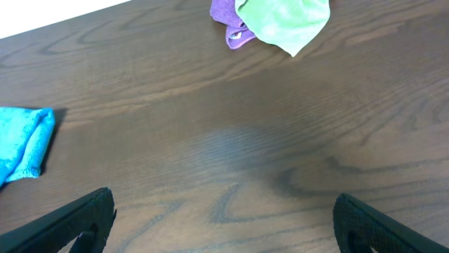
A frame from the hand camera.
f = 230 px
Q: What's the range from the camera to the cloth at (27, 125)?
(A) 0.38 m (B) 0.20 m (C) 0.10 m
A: A
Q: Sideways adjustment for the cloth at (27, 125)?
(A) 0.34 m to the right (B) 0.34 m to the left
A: B
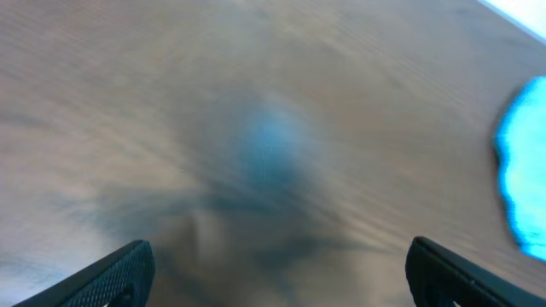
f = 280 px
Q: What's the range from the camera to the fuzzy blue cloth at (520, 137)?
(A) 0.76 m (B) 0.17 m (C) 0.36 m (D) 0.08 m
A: C
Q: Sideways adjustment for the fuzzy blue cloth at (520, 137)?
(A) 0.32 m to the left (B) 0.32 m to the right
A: B
